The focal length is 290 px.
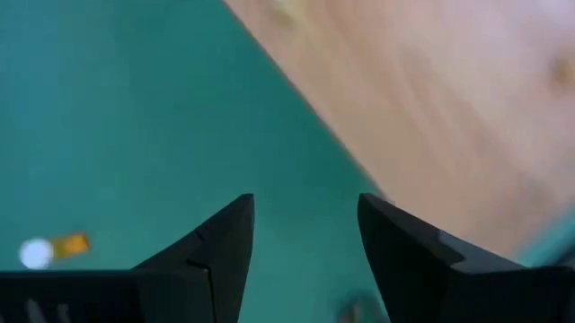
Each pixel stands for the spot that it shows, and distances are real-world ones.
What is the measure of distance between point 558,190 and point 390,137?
11.0 centimetres

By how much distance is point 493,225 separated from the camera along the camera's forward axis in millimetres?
183

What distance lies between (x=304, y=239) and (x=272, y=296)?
0.072 meters

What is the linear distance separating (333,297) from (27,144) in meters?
0.405

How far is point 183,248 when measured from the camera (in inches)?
2.56

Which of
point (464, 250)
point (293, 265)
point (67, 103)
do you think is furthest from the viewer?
point (67, 103)

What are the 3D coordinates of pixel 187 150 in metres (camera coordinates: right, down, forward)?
(-0.116, -0.011, 0.343)

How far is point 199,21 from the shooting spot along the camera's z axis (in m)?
0.358

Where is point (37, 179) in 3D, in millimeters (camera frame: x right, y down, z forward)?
(-298, 25, 346)

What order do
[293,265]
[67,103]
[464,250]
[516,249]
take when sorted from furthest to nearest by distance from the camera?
[67,103] > [293,265] > [516,249] > [464,250]

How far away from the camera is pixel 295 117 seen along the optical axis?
341mm

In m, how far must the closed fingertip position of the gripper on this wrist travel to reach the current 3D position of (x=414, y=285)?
0.045

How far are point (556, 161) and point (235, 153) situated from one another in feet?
0.916

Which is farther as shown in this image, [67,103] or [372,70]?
[67,103]

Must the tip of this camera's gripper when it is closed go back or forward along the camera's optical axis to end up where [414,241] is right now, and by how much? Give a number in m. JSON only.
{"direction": "back", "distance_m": 0.038}

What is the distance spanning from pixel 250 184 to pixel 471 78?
0.767 feet

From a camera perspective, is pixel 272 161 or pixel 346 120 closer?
pixel 346 120

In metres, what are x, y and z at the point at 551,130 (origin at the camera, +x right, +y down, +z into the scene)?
(0.171, -0.019, 0.186)

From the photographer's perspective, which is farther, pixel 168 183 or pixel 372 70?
pixel 168 183

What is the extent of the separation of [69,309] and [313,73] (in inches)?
7.25

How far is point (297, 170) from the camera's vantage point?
0.336 m

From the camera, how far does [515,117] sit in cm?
18.8

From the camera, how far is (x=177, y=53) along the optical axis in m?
0.355

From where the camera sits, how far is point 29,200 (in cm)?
34.4

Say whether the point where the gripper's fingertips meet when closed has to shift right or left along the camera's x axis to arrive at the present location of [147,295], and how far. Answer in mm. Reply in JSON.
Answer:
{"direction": "left", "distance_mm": 27}

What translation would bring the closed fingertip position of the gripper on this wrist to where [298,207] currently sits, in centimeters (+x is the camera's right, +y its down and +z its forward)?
(0.4, 3.6, 22.2)

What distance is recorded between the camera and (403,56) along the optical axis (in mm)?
195
